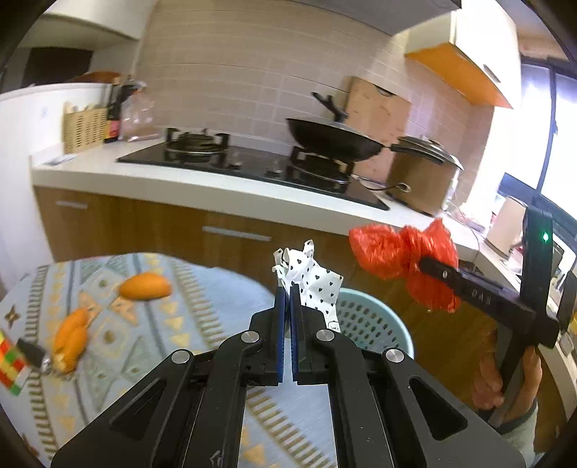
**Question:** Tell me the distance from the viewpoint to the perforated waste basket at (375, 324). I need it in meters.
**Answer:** 0.478 meters from the camera.

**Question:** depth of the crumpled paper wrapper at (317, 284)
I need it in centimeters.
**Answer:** The camera is 16.3 centimeters from the crumpled paper wrapper at (317, 284).

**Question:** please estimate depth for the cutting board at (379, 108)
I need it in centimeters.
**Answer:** The cutting board at (379, 108) sits about 80.3 centimeters away.

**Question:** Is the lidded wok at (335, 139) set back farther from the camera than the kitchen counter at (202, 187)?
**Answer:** yep

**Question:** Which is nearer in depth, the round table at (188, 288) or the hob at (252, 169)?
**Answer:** That would be the round table.

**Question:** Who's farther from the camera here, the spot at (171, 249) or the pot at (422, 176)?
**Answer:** The pot at (422, 176) is the farther one.

